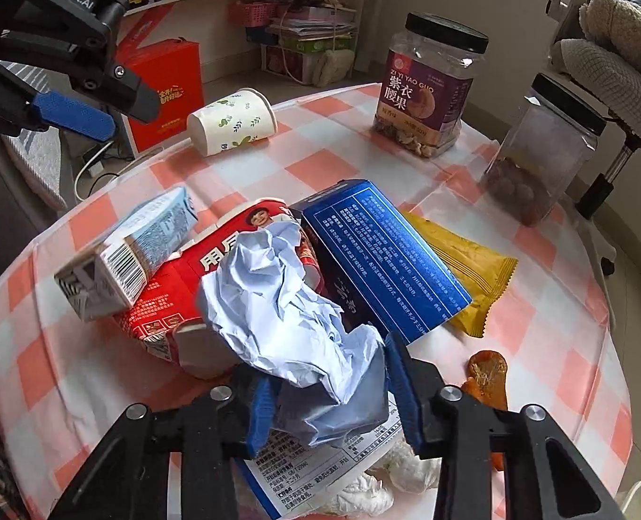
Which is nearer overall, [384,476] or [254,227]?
[384,476]

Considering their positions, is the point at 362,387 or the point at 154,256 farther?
the point at 154,256

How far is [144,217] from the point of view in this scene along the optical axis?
153 mm

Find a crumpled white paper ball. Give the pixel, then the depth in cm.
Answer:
(286, 309), 10.5 cm

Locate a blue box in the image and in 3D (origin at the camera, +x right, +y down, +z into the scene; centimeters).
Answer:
[385,262], at (4.0, 0.1, 17.6)

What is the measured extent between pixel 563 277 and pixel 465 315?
0.17 metres

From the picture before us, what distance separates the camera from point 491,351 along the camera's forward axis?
6.88 inches

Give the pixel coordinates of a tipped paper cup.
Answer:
[232, 123]

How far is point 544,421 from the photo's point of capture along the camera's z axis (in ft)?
0.17

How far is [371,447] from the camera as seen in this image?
112 millimetres

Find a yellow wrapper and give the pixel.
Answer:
(475, 266)

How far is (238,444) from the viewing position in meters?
0.06

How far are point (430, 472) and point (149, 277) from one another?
18.6 cm

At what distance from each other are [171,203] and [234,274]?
0.10 meters

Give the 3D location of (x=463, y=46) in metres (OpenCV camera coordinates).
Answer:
(0.140, -0.218, 0.207)

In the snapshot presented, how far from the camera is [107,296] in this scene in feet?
0.40

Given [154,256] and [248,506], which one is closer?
[248,506]

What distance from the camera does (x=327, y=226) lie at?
0.19m

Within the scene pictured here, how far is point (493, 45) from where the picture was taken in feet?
2.40

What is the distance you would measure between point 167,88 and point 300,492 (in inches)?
38.04

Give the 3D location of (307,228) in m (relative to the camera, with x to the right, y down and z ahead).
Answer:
(-0.009, -0.021, 0.190)
